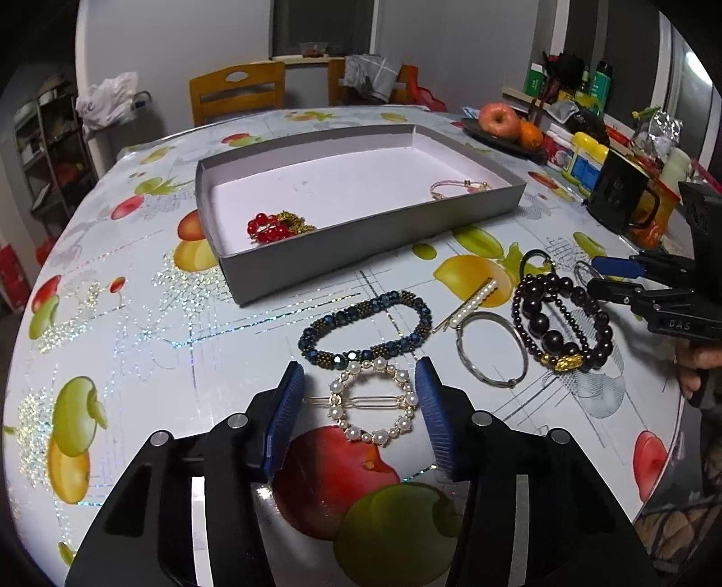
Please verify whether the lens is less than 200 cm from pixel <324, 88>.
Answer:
Yes
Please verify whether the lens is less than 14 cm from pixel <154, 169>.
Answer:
No
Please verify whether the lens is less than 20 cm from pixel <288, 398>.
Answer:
Yes
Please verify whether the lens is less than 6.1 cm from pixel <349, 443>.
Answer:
No
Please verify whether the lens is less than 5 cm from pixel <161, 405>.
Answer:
No
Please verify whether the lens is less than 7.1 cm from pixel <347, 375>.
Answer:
No
